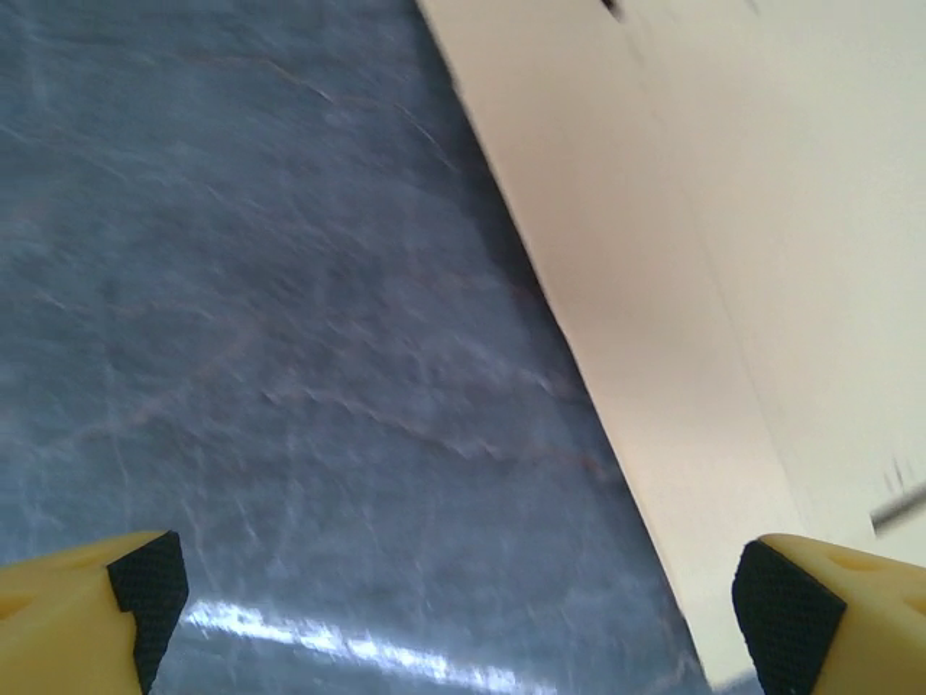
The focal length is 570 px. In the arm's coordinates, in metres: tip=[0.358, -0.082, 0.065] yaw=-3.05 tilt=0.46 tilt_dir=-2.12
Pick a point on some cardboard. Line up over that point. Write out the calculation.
Cardboard: pixel (709, 162)
Where the gripper would land: (406, 468)
Gap right in the picture ≈ 0.082 m
Gap up in the picture ≈ 0.078 m
Picture right, in the arm's axes = (cos(yaw), sin(yaw)) = (cos(-3.05), sin(-3.05)) = (-0.996, -0.091)
Picture up, in the arm's axes = (-sin(yaw), cos(yaw)) = (0.091, -0.996)
Move = gap right · picture right + gap up · picture up = 0.082 · (-0.996, -0.091) + 0.078 · (0.091, -0.996) = (-0.075, -0.085) m
Goal = tip + move = (0.358, -0.082) + (-0.075, -0.085) = (0.283, -0.167) m
Distance to move = √((-0.075)² + (-0.085)²) = 0.113 m
Already lined up (within 0.02 m)? 0.113 ≥ 0.02, so no
